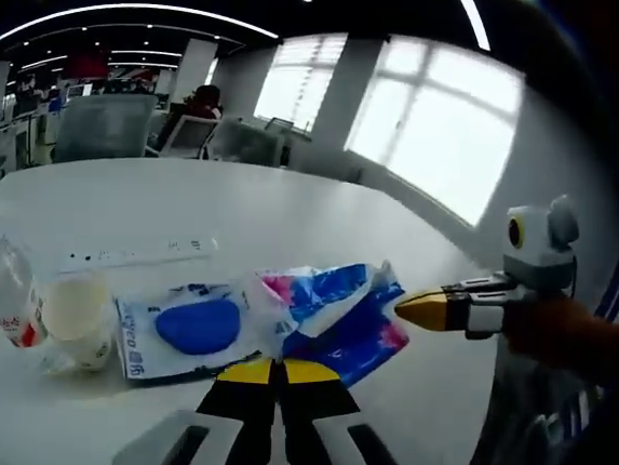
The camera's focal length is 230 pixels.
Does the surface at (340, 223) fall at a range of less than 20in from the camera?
No
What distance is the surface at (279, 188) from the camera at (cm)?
75.4
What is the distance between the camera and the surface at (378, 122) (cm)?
230.1
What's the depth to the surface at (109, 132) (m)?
0.608
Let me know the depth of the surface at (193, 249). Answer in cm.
35.9
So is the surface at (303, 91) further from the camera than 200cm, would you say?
Yes
